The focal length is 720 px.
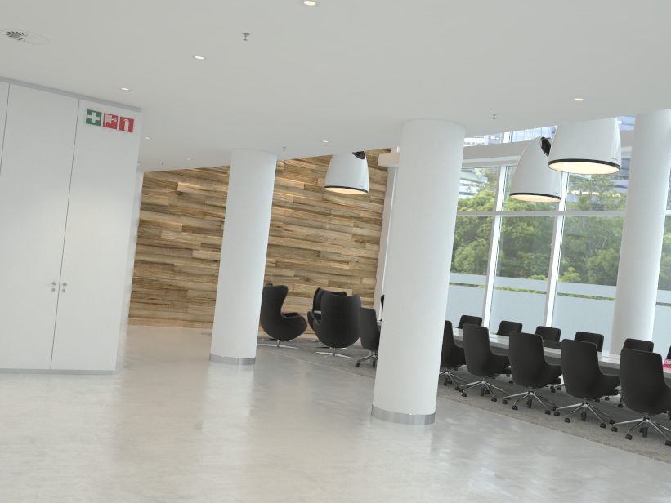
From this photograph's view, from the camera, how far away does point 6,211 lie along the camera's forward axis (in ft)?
25.4

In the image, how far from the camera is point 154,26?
5.47 m

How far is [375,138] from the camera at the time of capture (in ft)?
28.6

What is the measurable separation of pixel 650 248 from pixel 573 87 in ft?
23.9

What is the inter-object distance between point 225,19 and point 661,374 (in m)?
5.61

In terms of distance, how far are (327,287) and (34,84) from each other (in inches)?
405

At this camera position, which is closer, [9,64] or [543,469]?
[543,469]

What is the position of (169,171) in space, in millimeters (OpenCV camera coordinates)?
(-3416, -1636, 15111)

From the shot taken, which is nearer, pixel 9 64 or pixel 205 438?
pixel 205 438

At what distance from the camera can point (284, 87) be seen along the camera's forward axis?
682 centimetres

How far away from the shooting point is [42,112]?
7907mm

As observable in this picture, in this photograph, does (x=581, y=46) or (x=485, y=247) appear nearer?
(x=581, y=46)

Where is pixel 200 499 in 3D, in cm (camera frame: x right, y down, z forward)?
(-80, 147, 426)

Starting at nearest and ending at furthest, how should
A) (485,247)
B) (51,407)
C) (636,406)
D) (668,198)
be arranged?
(51,407), (636,406), (668,198), (485,247)

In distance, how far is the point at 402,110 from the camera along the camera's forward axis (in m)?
7.17

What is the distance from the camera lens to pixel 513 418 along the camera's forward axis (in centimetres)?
824

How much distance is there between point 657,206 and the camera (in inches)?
477

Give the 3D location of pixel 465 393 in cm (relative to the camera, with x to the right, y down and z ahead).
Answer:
(171, 188, 944)

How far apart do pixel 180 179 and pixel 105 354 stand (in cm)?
748

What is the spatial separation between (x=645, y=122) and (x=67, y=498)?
11.2m

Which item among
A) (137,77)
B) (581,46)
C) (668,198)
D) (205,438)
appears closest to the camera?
(581,46)

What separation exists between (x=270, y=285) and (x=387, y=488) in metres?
8.87

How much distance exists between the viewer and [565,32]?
4624 mm
